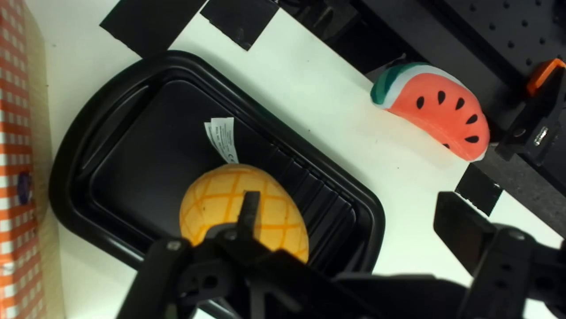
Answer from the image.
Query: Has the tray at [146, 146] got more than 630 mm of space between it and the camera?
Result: no
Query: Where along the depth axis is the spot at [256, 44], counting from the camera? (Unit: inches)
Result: 11.0 in from the camera.
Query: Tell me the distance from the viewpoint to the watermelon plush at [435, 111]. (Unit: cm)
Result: Estimated at 26.7 cm.
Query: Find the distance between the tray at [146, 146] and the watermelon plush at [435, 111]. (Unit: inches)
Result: Looks like 9.4 in.
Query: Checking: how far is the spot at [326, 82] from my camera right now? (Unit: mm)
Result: 294 mm from the camera.
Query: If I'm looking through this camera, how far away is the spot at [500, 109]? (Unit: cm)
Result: The spot at [500, 109] sits about 30.6 cm away.
